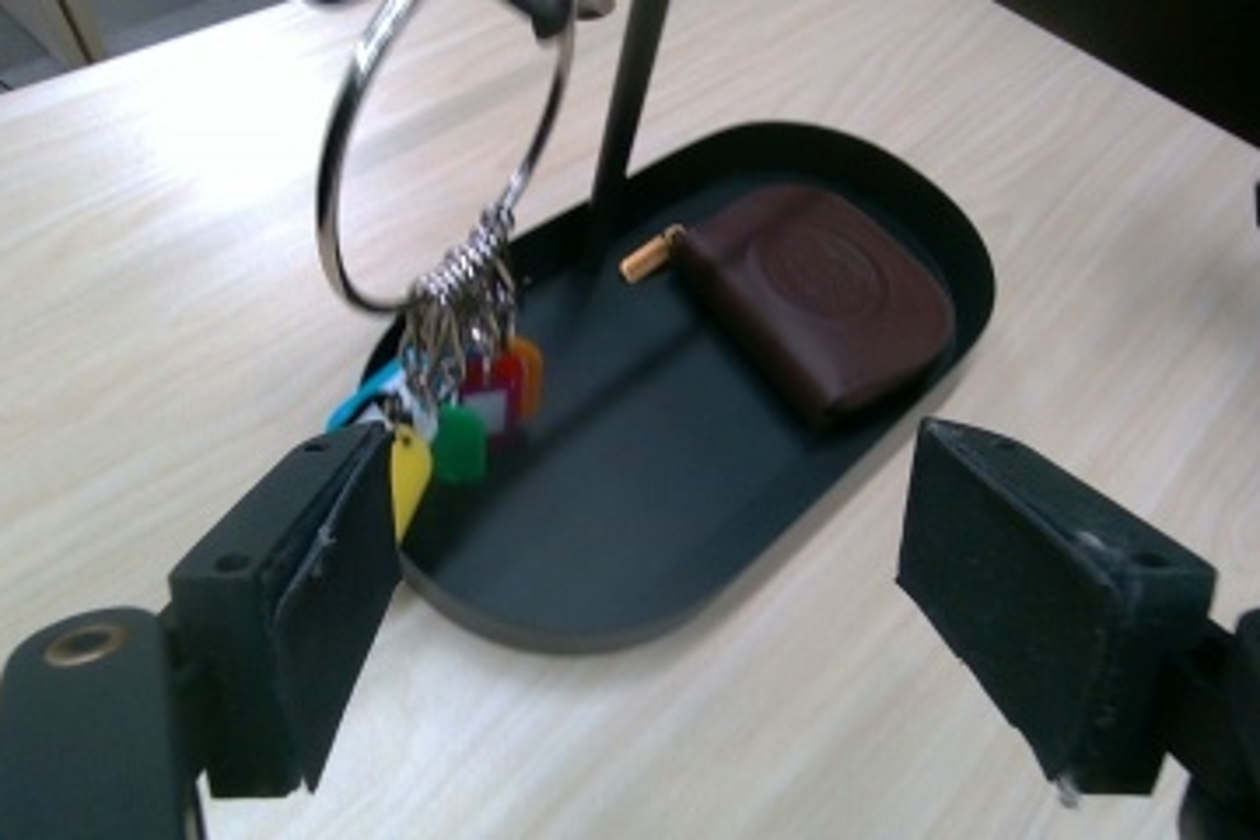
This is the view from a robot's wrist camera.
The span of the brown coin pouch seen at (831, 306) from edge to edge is 11 centimeters.
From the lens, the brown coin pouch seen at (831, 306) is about 31 centimeters away.
